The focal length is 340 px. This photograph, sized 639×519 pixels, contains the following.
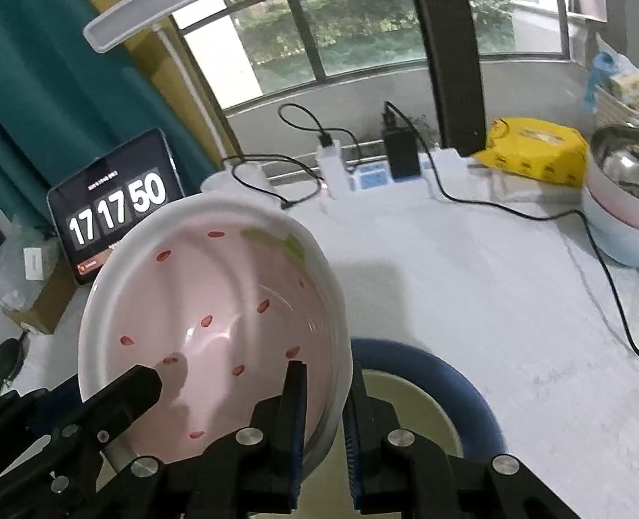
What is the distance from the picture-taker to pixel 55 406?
0.344ft

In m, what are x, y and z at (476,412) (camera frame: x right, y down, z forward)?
(0.076, 0.072, 0.140)

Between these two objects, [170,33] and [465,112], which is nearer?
[170,33]

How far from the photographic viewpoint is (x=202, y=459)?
0.07 metres

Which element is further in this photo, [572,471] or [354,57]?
[354,57]

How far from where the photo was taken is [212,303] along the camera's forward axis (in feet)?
0.52

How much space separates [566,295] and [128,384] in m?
0.32

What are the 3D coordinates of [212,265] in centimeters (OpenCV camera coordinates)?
(-4.8, 0.2, 15.0)

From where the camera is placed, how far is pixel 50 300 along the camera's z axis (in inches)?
17.07

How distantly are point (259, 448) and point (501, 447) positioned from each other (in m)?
0.12

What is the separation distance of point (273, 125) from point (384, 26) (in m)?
0.85

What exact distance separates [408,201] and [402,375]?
269 millimetres

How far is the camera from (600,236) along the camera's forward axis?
22.9 centimetres

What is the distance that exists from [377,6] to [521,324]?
72.89 inches

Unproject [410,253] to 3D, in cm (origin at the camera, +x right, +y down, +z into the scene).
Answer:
(9.3, -0.7, 34.2)

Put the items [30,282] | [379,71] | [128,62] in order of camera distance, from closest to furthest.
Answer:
[128,62] < [30,282] < [379,71]

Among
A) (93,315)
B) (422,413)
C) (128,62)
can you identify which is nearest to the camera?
(93,315)

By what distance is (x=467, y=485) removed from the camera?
60 mm

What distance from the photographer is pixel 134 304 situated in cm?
14.0

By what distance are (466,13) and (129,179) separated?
54.4cm

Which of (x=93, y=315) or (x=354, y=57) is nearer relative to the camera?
(x=93, y=315)

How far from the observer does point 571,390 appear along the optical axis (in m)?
0.19

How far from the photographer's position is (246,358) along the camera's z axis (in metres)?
0.15
